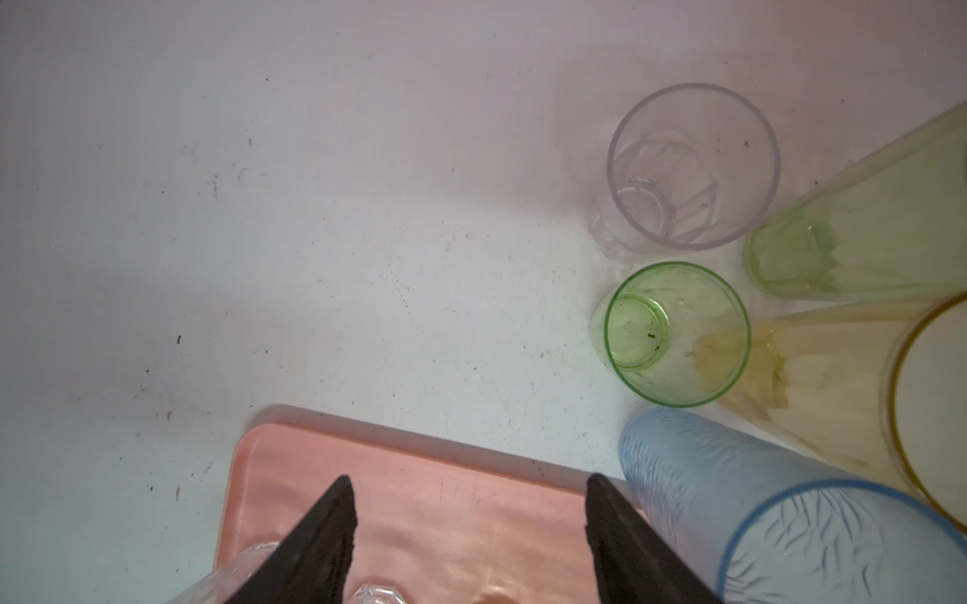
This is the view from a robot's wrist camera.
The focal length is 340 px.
In the wrist view, the vertical jog that puts the tool tip in line with the pink tray at (468,535) is 18 cm down.
From the viewpoint of this photo, the pink tray at (468,535) is 26 cm away.
